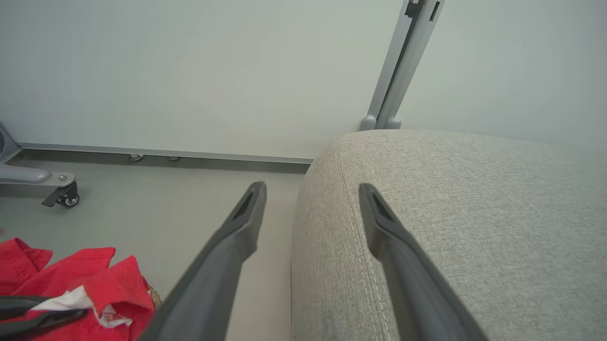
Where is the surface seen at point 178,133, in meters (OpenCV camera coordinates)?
(-0.330, -0.100, 0.615)

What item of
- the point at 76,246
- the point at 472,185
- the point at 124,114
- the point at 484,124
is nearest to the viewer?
the point at 472,185

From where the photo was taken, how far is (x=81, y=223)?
53.7cm

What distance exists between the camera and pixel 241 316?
441mm

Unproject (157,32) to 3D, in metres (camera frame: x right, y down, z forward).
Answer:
(-0.295, -0.281, 0.460)

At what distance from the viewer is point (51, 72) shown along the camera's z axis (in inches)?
19.17

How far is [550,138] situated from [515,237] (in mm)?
795

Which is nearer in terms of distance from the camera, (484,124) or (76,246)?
(76,246)

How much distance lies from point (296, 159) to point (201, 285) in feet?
2.11

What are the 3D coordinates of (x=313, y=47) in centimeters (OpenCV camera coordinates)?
(2.4, -26.7, 50.1)

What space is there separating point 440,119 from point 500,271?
56.2 centimetres

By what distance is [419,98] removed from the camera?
1.941 feet

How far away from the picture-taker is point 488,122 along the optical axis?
648 mm

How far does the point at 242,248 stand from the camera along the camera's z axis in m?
0.08

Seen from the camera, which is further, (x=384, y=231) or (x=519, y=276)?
(x=519, y=276)

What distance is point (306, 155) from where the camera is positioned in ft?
2.27

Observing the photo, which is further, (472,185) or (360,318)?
(472,185)

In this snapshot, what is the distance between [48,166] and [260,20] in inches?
29.39

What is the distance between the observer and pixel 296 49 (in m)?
0.50

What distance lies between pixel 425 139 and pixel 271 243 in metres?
0.41

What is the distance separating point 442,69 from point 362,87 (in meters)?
0.19

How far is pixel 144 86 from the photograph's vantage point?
527 millimetres

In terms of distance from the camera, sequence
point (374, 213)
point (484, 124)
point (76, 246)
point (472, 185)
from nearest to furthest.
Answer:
point (374, 213), point (472, 185), point (76, 246), point (484, 124)
